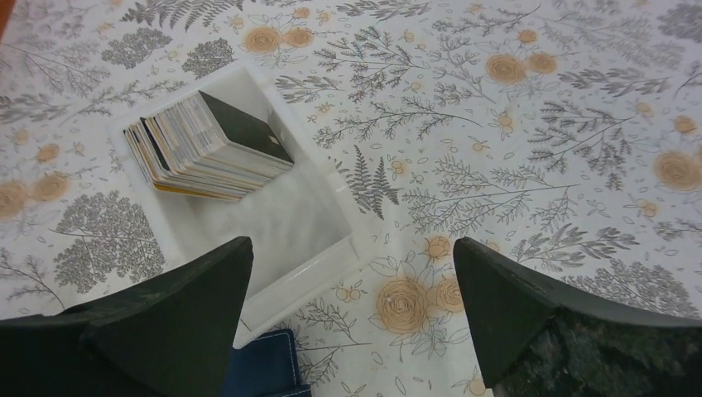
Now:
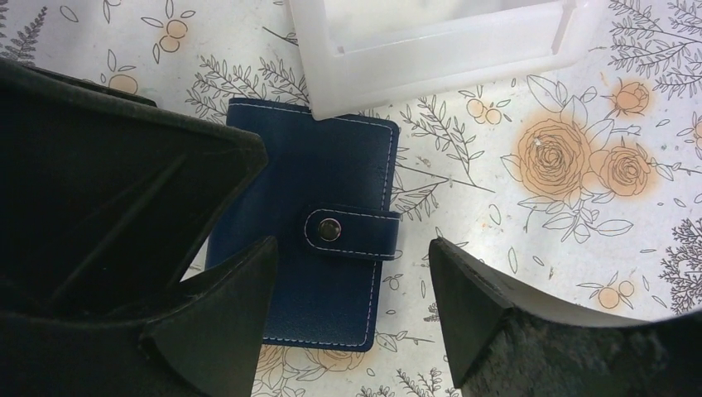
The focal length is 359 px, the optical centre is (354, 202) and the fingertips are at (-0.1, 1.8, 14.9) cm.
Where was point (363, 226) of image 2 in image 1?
out of view
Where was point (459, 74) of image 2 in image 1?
[323, 284]
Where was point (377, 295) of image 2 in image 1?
out of view
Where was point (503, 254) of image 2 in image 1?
[392, 383]
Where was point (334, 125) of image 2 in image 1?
[251, 346]
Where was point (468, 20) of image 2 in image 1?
[308, 262]
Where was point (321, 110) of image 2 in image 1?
[241, 341]
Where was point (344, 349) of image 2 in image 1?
out of view
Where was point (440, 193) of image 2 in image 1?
[337, 358]
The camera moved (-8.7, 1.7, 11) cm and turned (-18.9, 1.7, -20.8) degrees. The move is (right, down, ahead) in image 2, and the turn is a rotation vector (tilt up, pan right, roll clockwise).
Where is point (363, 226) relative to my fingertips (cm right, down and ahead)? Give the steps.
In image 1: out of view, so can't triangulate
Depth by eye ≈ 15.1 cm
Right of the camera = (x − centre x) × depth ÷ focal length = (363 − 354) × 15.1 ÷ 359 = 0.4 cm
Down from the camera = (y − centre y) × depth ÷ focal length = (226 − 202) × 15.1 ÷ 359 = 1.0 cm
Offset = (right, down, depth) − fingertips = (0.4, 1.0, 15.1) − (-0.1, 1.8, 14.9) = (0.5, -0.8, 0.2) cm
Between the fingers? maybe
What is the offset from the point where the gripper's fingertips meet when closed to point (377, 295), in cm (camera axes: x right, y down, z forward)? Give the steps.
In image 1: out of view, so can't triangulate
Depth by eye ≈ 15.6 cm
Right of the camera = (x − centre x) × depth ÷ focal length = (377 − 354) × 15.6 ÷ 359 = 1.0 cm
Down from the camera = (y − centre y) × depth ÷ focal length = (295 − 202) × 15.6 ÷ 359 = 4.0 cm
Offset = (right, down, depth) − fingertips = (1.0, 4.0, 15.6) − (-0.1, 1.8, 14.9) = (1.1, 2.2, 0.7) cm
Between the fingers? no
